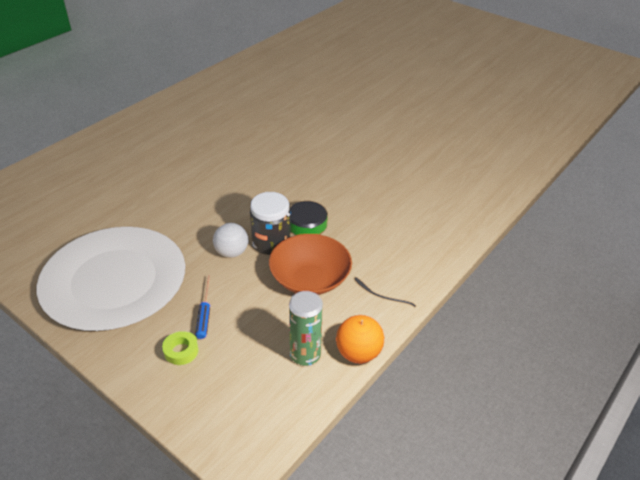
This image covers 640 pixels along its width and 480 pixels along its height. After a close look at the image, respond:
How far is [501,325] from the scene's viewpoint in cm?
223.5

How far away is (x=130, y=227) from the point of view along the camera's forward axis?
1.29 m

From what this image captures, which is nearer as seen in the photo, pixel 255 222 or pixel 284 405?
pixel 284 405

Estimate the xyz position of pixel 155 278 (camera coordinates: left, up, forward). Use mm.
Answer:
(310, -73, 1200)

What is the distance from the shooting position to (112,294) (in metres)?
1.17

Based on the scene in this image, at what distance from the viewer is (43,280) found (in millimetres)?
1179

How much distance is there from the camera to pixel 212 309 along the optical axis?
115.2 cm

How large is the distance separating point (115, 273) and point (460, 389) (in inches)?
49.19

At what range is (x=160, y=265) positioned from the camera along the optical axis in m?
1.22

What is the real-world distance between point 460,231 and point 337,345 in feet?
1.38

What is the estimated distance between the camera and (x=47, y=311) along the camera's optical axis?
1123 mm

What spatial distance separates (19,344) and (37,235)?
40.26 inches

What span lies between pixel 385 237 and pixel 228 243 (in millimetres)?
322

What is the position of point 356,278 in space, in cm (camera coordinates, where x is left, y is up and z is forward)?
(-6.9, -7.3, 120.7)

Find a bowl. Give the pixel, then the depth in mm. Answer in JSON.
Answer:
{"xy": [311, 263], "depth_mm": 1236}

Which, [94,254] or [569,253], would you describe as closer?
[94,254]

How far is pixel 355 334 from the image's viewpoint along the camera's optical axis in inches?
40.37

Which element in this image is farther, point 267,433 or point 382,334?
point 382,334

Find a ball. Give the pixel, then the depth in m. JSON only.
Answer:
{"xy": [230, 240], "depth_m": 1.205}
